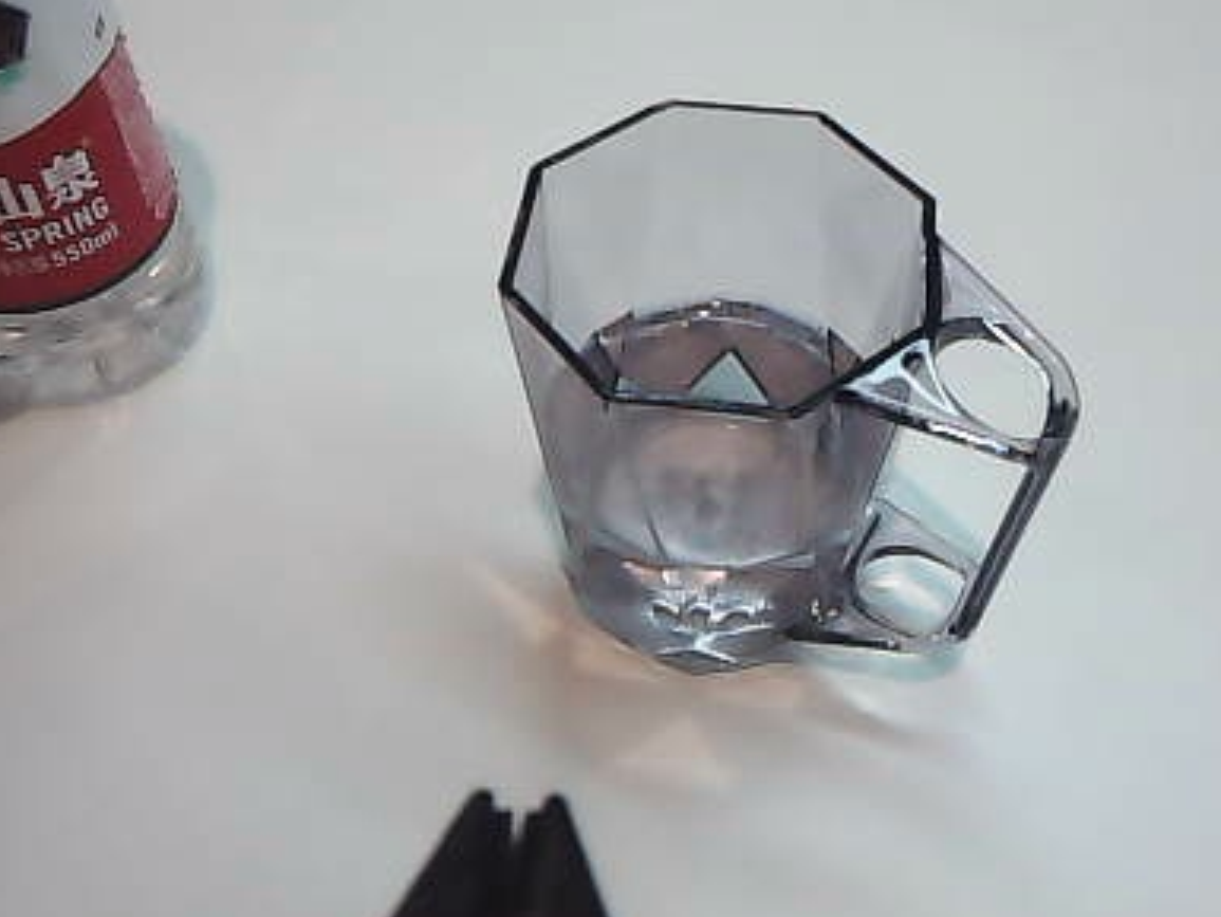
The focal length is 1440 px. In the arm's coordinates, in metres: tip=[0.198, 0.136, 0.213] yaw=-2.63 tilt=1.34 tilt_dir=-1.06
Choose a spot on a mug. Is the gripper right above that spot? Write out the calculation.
Mug: at (737, 293)
Going straight down, the gripper lands: below the image
Error right in the image ≈ 0.026 m
Error up in the image ≈ 0.179 m
Image right, in the arm's axes = (cos(yaw), sin(yaw)) = (cos(-2.63), sin(-2.63)) = (-0.872, -0.490)
Image up, in the arm's axes = (-sin(yaw), cos(yaw)) = (0.490, -0.872)
Move = error right × image right + error up × image up = 0.026 × (-0.872, -0.490) + 0.179 × (0.490, -0.872) = (0.065, -0.169) m
Target = tip + move = (0.198, 0.136) + (0.065, -0.169) = (0.263, -0.033) m
Distance to move = √(0.065² + (-0.169)²) = 0.181 m
Lined up (within 0.02 m)? 0.181 ≥ 0.02, so no
